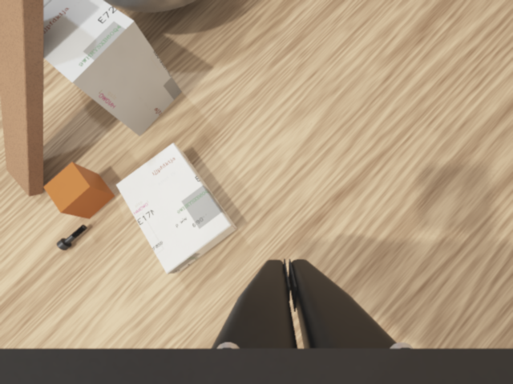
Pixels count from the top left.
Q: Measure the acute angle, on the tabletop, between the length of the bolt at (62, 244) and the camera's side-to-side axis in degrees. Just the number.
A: 41
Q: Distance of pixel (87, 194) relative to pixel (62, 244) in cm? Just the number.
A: 4.8
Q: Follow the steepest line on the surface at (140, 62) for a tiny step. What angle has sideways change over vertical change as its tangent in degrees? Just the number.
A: 0
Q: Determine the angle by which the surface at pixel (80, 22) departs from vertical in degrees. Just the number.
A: 90
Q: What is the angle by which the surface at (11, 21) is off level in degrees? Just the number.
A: 38
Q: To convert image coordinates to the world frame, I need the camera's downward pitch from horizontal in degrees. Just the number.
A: 72
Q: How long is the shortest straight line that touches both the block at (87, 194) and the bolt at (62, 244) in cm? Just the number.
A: 0.5
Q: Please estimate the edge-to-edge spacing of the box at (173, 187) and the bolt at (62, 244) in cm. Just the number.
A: 4.5
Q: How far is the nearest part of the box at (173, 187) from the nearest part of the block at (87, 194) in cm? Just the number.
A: 1.5
